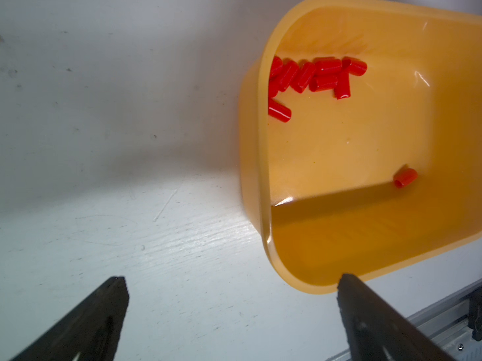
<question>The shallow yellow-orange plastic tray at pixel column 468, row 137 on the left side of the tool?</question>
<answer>no</answer>
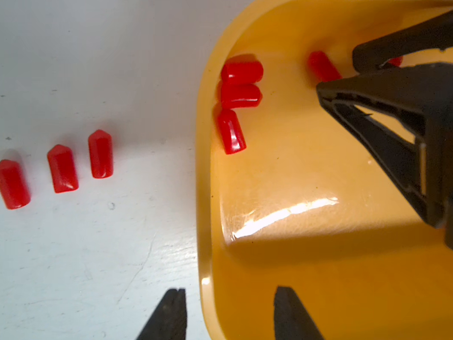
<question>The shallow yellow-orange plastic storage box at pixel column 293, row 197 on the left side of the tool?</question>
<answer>no</answer>
